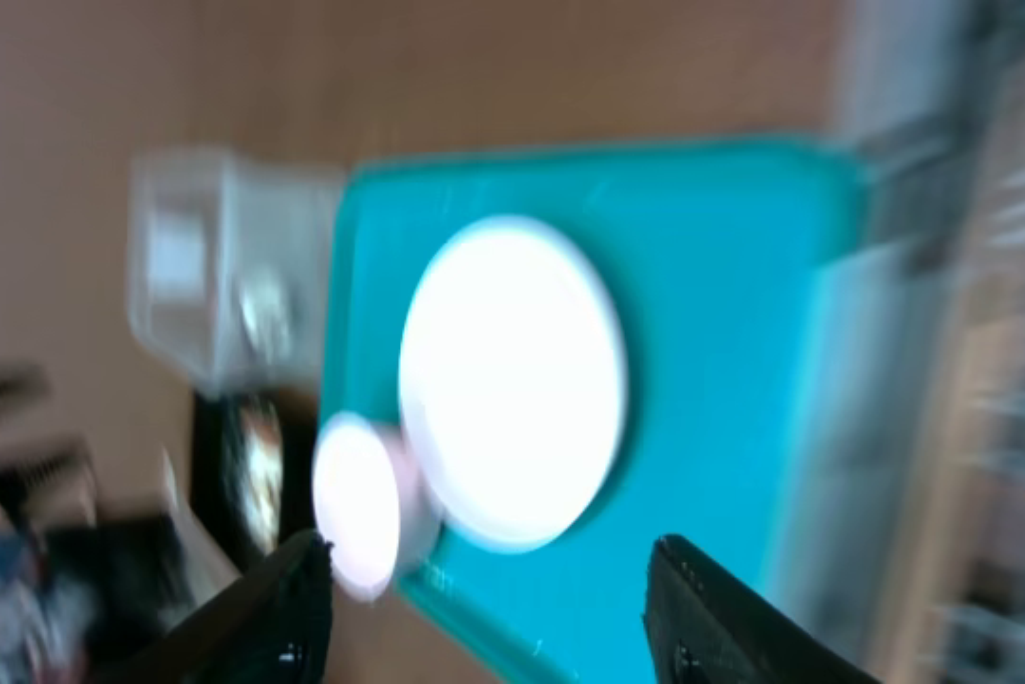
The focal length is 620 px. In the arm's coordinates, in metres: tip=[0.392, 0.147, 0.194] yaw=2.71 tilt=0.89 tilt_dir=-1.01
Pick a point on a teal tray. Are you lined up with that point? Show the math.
Teal tray: pixel (708, 225)
Where the gripper would land if lowered straight down: (863, 437)
Offset right in the image: about -0.063 m
Offset up in the image: about 0.089 m
Image right, in the arm's axes = (cos(yaw), sin(yaw)) = (cos(2.71), sin(2.71)) = (-0.908, 0.418)
Image up, in the arm's axes = (-sin(yaw), cos(yaw)) = (-0.418, -0.908)
Move = offset right * image right + offset up * image up = -0.063 * (-0.908, 0.418) + 0.089 * (-0.418, -0.908) = (0.020, -0.107) m
Goal = tip + move = (0.392, 0.147) + (0.020, -0.107) = (0.412, 0.040) m
Length of the move = sqrt(0.020^2 + (-0.107)^2) = 0.109 m
Lined up (within 0.02 m)? 0.109 >= 0.02, so no
